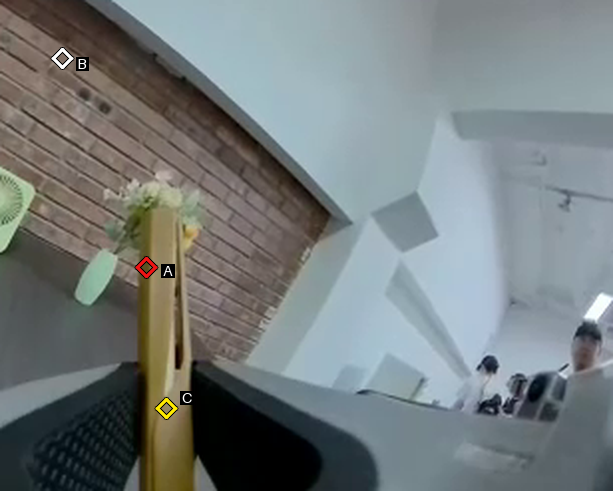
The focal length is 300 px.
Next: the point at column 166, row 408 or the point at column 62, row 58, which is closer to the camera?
The point at column 166, row 408
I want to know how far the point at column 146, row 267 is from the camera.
0.105 m
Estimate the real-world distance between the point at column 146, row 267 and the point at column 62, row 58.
0.892 m
